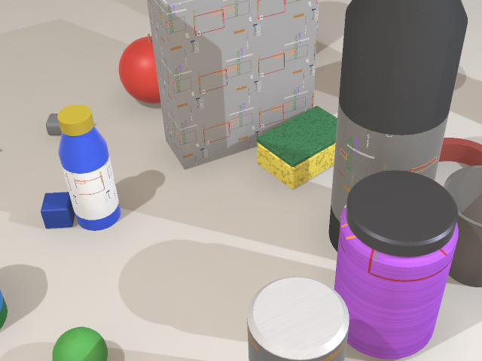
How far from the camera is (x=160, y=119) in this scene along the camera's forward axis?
80.6 centimetres

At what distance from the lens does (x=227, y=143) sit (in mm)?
738

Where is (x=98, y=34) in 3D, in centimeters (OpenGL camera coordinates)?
(-20.2, 20.7, -96.3)

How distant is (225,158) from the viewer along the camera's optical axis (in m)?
0.748

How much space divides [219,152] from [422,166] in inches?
10.19

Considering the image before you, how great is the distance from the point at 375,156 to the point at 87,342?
26.7 cm

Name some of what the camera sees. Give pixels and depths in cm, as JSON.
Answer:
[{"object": "sponge", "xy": [299, 147], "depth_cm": 70.0}, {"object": "block", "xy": [57, 210], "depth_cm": 65.7}]

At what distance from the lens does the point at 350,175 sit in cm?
56.7

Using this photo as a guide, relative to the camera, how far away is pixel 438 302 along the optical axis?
0.521m

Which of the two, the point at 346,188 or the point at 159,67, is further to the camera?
the point at 159,67

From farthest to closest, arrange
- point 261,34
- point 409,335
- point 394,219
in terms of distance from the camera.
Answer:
point 261,34 > point 409,335 > point 394,219

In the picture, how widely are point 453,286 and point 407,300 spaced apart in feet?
0.424

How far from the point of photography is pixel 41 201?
0.705 meters

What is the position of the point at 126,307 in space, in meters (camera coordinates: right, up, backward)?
(-0.100, -0.112, -0.598)

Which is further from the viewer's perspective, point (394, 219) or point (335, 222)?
point (335, 222)

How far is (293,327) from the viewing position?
0.429m

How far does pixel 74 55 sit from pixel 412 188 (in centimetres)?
57.6

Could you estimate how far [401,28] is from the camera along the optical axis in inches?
18.35
